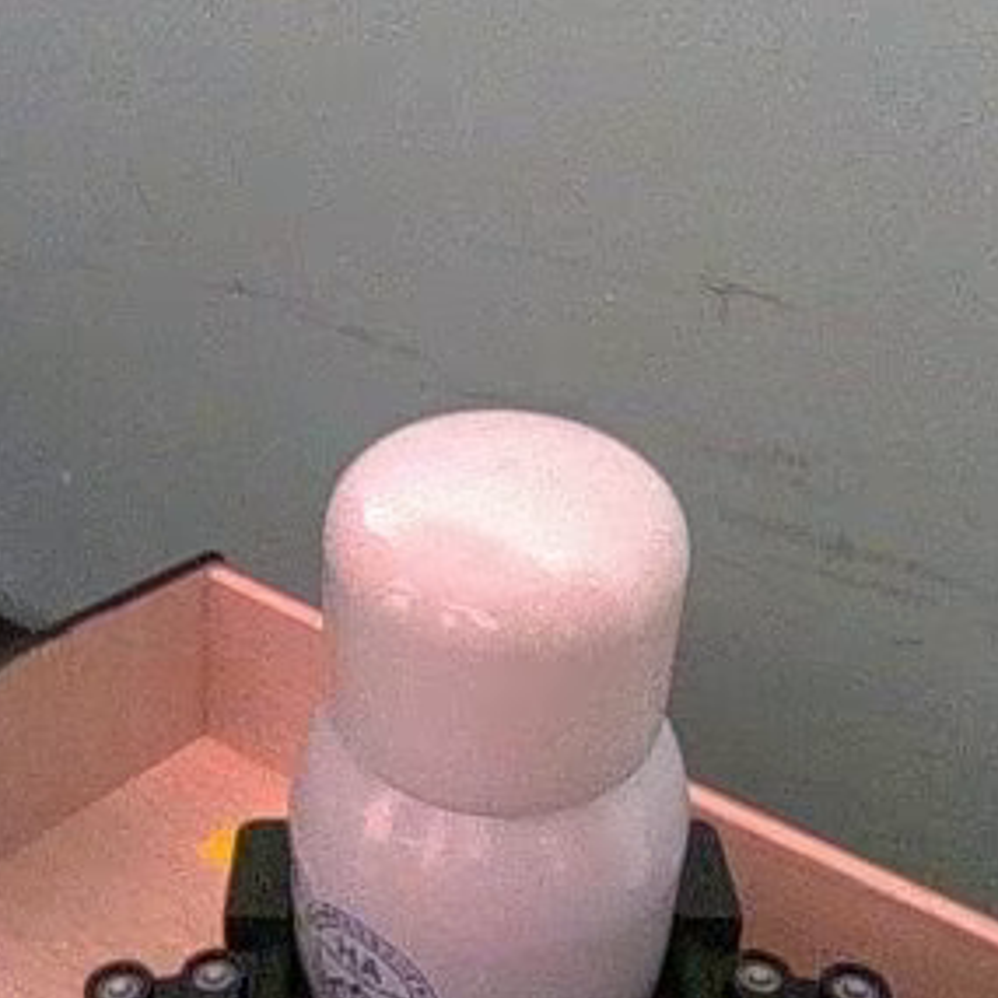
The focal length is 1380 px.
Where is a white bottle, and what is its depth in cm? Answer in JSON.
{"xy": [484, 807], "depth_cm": 12.2}
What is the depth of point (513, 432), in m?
0.13
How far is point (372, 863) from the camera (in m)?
0.13
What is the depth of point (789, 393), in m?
0.35
